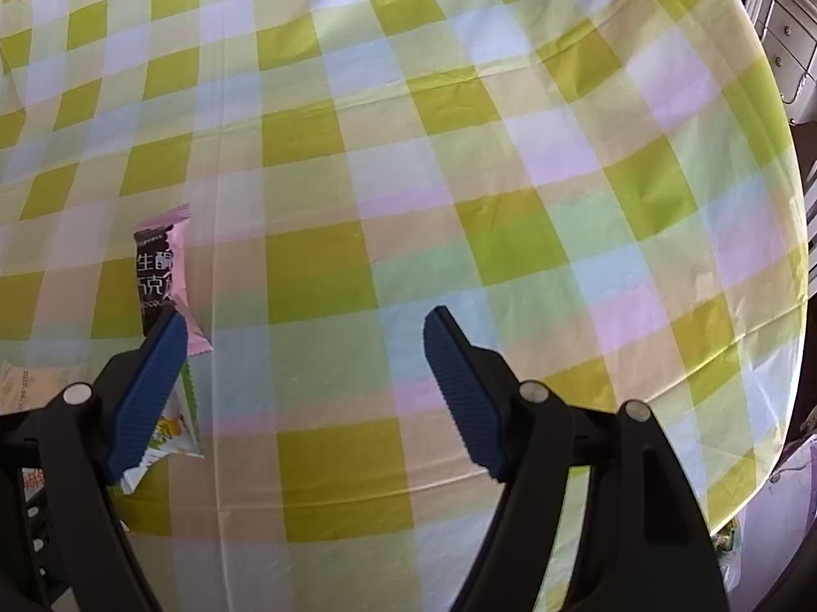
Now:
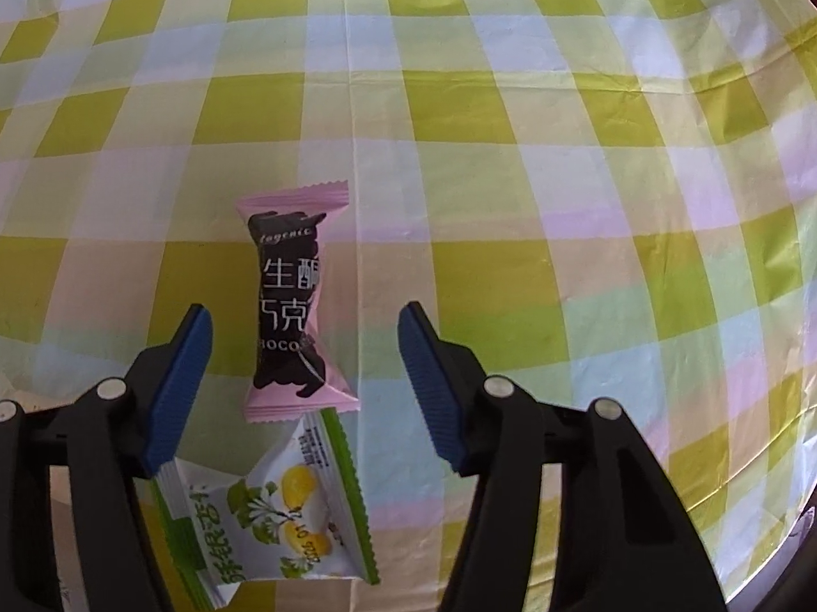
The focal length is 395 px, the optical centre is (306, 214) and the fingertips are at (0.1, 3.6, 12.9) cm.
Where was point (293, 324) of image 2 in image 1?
[154, 290]
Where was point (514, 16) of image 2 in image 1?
[360, 45]
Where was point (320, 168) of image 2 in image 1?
[195, 199]
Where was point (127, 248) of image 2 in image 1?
[80, 270]
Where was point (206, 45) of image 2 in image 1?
[129, 122]
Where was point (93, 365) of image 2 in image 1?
[59, 350]
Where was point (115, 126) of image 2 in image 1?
[71, 192]
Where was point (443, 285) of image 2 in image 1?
[272, 263]
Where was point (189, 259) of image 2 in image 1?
[116, 270]
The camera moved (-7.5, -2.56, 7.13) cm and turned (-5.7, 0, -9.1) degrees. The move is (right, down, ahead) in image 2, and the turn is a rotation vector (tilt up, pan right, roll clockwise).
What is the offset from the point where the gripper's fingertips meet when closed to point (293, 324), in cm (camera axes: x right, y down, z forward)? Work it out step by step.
Match in image 1: (154, 290)
Lens distortion: too large to triangulate
Depth ≈ 11.4 cm
Right of the camera = (x - centre x) · depth / focal length = (293 - 306) · 11.4 / 395 = -0.4 cm
Down from the camera = (y - centre y) · depth / focal length = (324 - 214) · 11.4 / 395 = 3.2 cm
From the fingertips = (right, down, depth) - fingertips = (-0.4, 3.2, 11.4) - (0.1, 3.6, 12.9) = (-0.5, -0.4, -1.5) cm
Would closing now pinch that exact spot? yes
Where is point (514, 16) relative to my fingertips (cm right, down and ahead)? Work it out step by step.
Match in image 1: (360, 45)
Lens distortion: too large to triangulate
Depth ≈ 22.1 cm
Right of the camera ≈ 14.4 cm
Down from the camera ≈ -13.7 cm
From the fingertips = (right, down, depth) - fingertips = (14.4, -13.7, 22.1) - (0.1, 3.6, 12.9) = (14.3, -17.3, 9.2) cm
Would closing now pinch that exact spot? no
